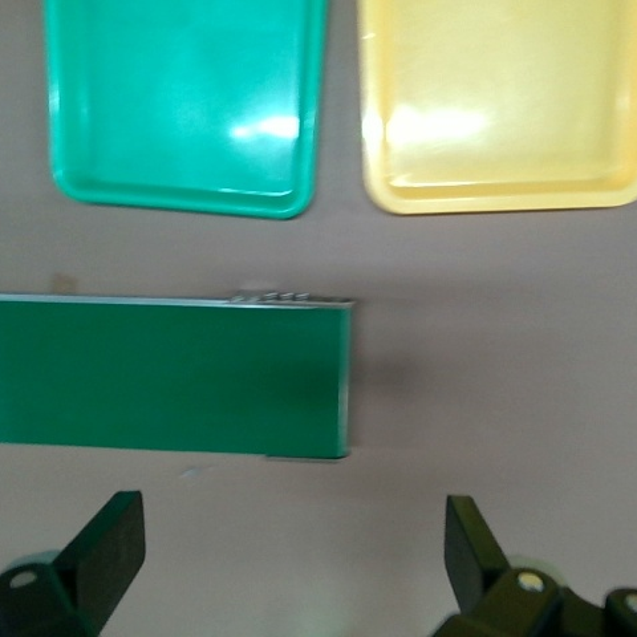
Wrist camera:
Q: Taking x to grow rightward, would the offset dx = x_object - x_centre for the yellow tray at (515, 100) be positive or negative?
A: positive
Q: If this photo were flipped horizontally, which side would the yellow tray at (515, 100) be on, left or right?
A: left
